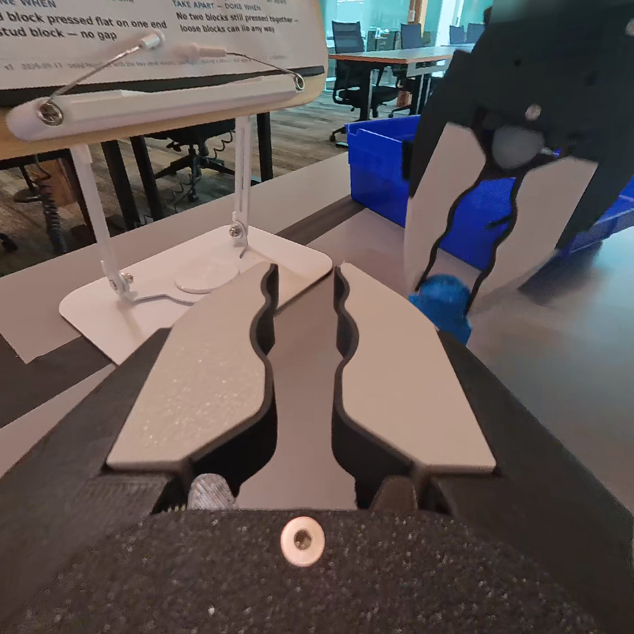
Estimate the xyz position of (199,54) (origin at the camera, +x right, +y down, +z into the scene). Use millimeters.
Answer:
(-80, -180, 231)

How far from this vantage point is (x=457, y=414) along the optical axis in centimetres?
7.4

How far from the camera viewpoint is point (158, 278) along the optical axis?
0.347 m

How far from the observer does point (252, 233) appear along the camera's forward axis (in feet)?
1.416

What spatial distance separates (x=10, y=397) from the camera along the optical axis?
0.244m

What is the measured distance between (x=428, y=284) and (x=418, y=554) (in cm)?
17.2

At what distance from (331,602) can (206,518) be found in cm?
2.0

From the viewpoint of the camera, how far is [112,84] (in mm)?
202

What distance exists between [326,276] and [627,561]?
12.70 inches

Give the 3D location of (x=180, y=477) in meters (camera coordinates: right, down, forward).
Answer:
(-0.023, 0.027, 0.063)

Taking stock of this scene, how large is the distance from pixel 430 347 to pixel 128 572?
0.235 feet

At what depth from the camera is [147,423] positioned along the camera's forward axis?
69 millimetres

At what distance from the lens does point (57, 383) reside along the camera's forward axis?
25.3 centimetres

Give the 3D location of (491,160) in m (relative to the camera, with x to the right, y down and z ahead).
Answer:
(0.094, -0.086, 0.190)

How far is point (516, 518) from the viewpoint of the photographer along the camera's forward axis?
5.9cm

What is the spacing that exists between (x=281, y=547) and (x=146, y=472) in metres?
0.027

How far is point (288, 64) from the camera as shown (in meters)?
0.289
